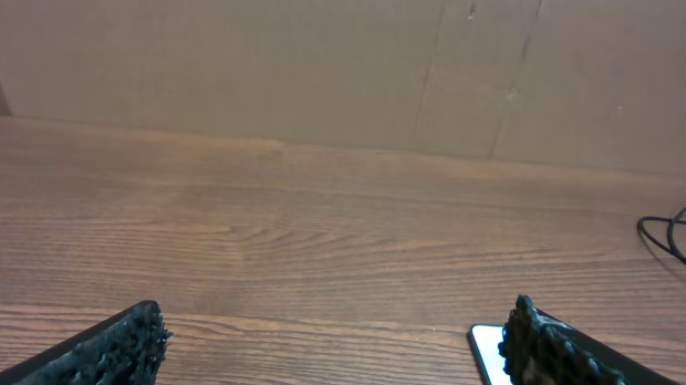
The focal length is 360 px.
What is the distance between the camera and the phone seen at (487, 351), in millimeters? 284 mm
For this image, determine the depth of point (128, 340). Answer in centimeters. 7.9 cm
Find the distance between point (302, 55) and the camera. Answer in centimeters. 54.1 cm
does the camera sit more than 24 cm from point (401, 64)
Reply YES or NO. YES
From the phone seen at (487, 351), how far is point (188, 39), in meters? 0.543 m
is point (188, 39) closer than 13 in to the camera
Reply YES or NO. NO
